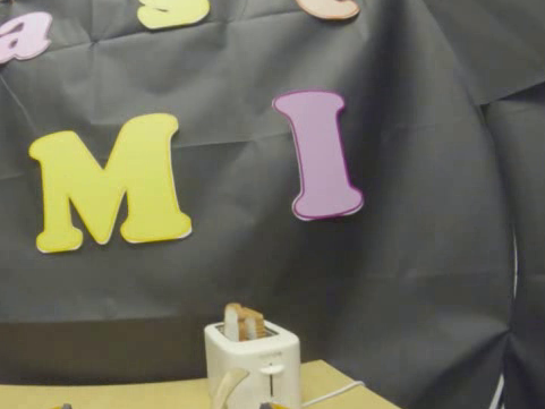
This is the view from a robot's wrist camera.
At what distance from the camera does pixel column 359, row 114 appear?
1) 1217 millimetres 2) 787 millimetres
2)
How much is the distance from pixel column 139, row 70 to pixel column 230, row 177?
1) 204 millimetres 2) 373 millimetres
2)
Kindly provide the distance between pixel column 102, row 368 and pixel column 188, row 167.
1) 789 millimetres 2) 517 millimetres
2)
